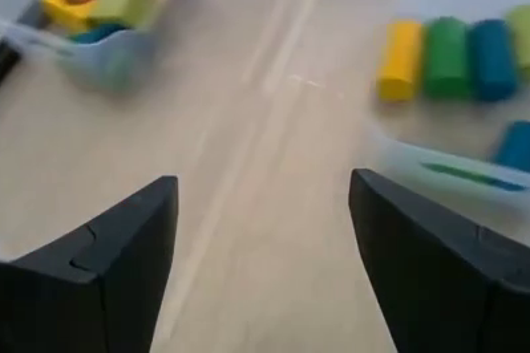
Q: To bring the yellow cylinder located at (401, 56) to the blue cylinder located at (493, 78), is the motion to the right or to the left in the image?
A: Right
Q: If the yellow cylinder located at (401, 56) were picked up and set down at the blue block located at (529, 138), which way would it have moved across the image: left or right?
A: Right
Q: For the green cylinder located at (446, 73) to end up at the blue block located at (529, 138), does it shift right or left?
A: Right
